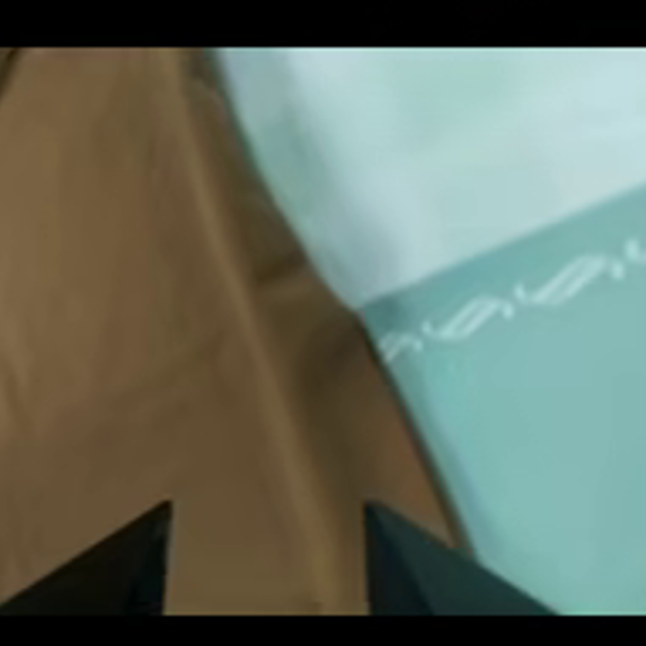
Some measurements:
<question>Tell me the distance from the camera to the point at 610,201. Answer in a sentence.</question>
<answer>The point at 610,201 lies at roughly 236 mm from the camera.</answer>
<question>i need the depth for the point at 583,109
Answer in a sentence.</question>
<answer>The depth of the point at 583,109 is 238 mm.</answer>
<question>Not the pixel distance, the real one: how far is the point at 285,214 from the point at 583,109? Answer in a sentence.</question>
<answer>The point at 285,214 and the point at 583,109 sit about 113 mm from each other.</answer>
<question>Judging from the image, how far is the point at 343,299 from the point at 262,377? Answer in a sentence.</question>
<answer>distance from the point at 343,299 to the point at 262,377 is roughly 53 mm</answer>
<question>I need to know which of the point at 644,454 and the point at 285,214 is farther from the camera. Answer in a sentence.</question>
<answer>Of the point at 644,454 and the point at 285,214, the camera is farther from the point at 285,214.</answer>
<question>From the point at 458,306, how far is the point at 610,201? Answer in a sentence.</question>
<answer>The point at 458,306 and the point at 610,201 are 57 mm apart.</answer>
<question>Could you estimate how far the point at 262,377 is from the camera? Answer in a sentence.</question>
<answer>The camera is separated from the point at 262,377 by 322 mm.</answer>
